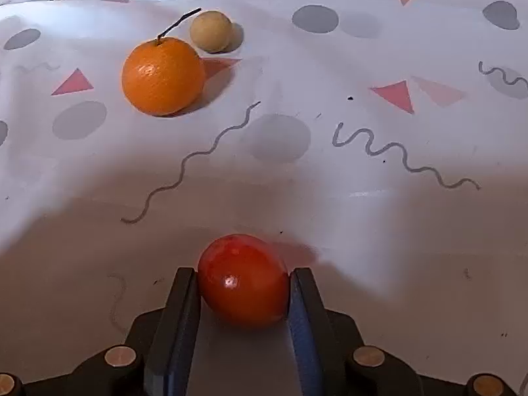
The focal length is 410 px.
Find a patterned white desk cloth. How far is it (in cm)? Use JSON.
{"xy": [515, 159], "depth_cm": 15.7}
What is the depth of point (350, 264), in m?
0.13
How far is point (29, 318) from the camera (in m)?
0.12
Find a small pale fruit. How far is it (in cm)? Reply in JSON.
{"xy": [209, 31], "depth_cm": 22.2}
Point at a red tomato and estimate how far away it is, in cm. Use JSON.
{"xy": [242, 280], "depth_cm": 11.1}
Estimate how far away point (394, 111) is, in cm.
18.5
